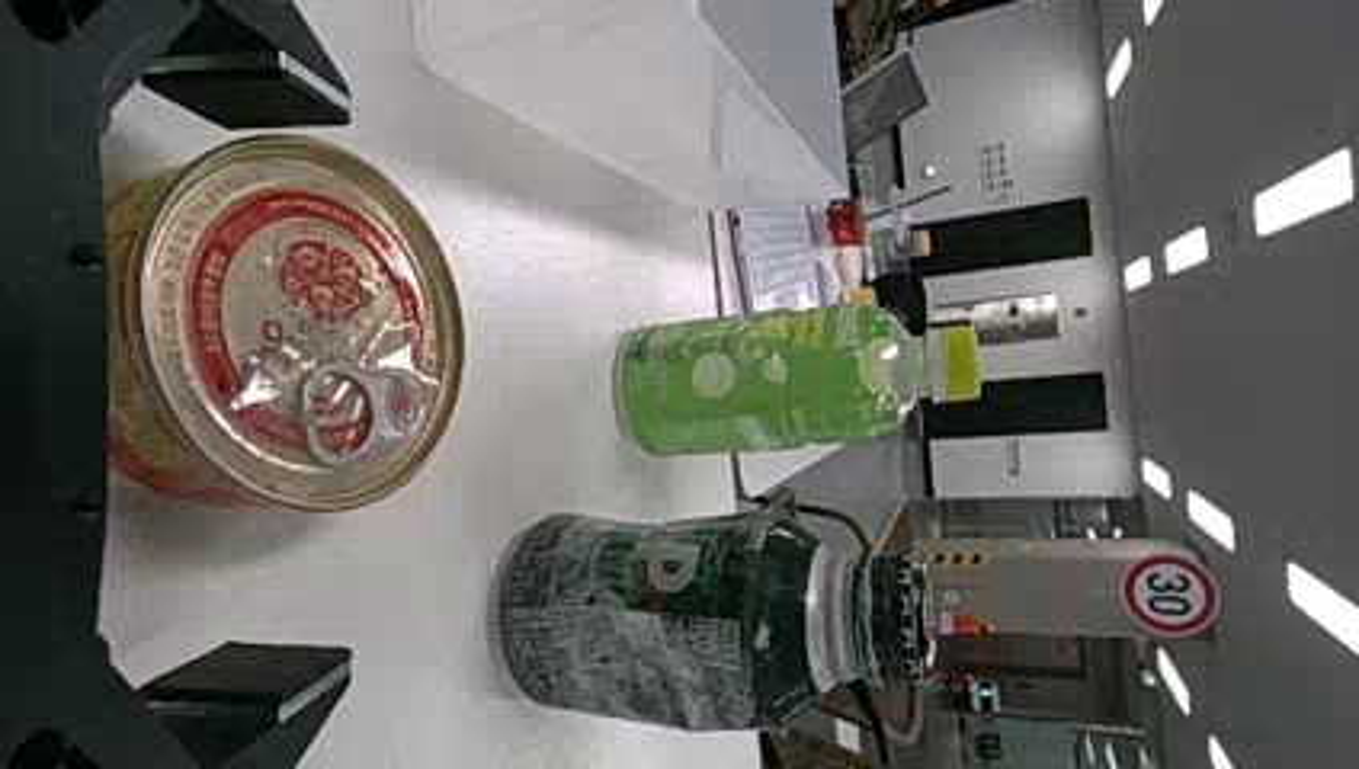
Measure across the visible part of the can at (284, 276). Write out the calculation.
True size: about 7.2 cm
Opposite edges: (283, 139), (288, 507)
Size in the image = sqrt((288 - 283)^2 + (507 - 139)^2) = 368 px
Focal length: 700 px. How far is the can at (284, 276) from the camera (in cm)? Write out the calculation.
Depth = focal length * true size / size in the image = 700 * 7.2 / 368 = 13.7 cm
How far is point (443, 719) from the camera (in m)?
0.200
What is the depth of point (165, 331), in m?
0.114
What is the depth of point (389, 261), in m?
0.161
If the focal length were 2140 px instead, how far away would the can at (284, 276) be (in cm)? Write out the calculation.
Depth = focal length * true size / size in the image = 2140 * 7.2 / 368 = 41.9 cm
